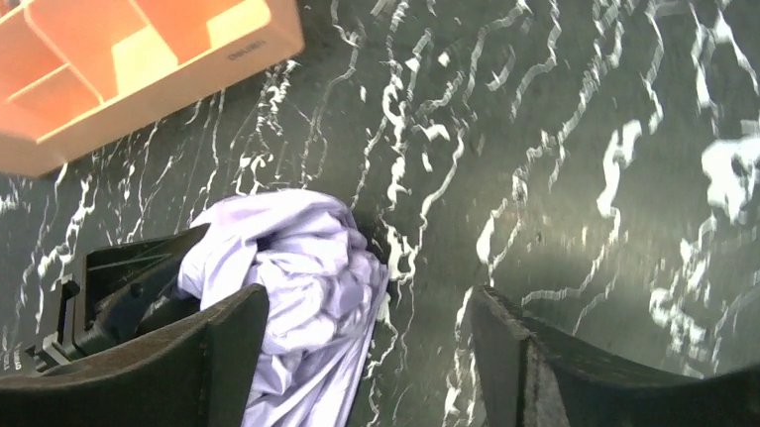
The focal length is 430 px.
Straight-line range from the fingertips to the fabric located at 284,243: eleven centimetres.
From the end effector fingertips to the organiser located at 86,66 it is thirty-three centimetres.
